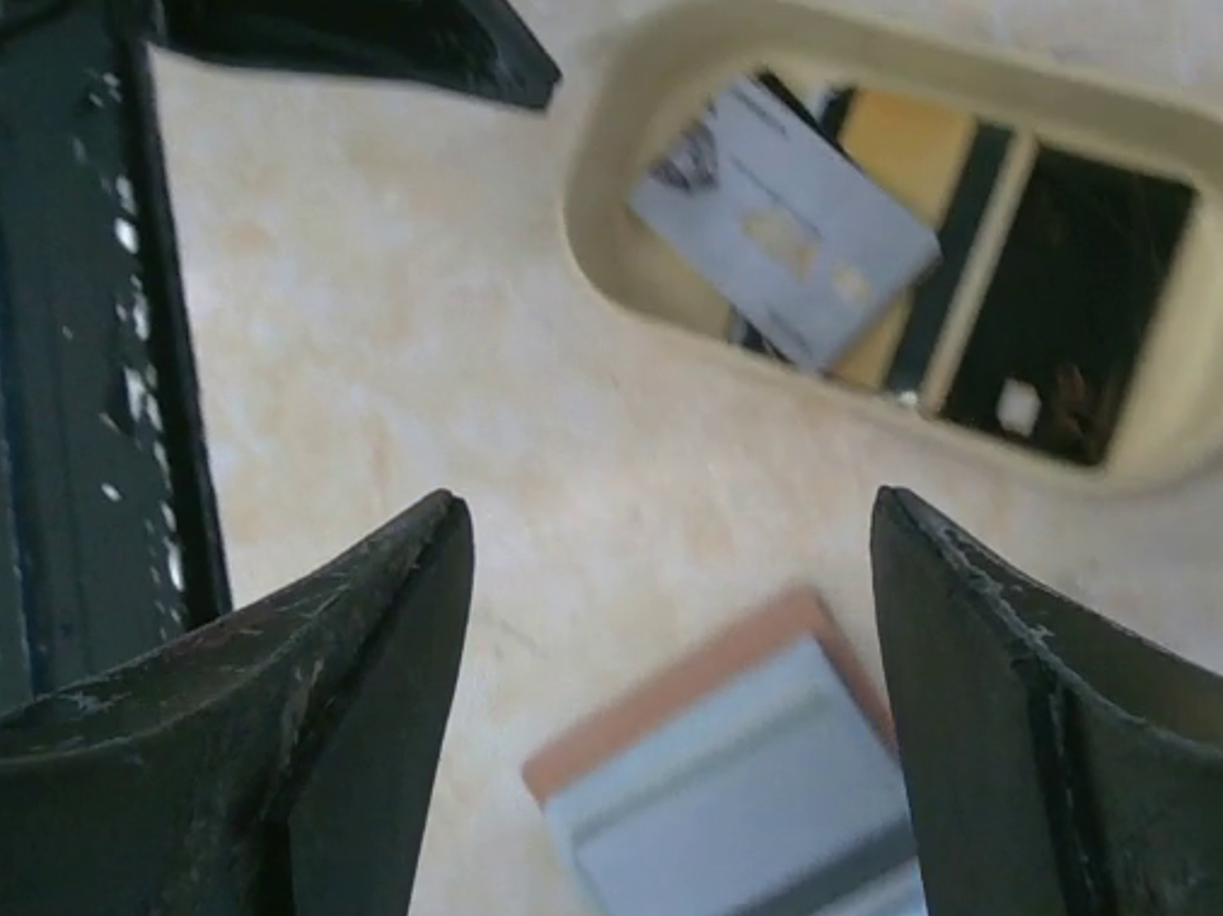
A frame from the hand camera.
Compared with the oval tan tray at (731, 30), is the grey credit card at (760, 204) the object that calls for a wider grip from the robot hand?

No

If a short strip of tape had to go all the way around its width, which is it less likely to reach around, the oval tan tray at (731, 30) or the grey credit card at (760, 204)?

The oval tan tray

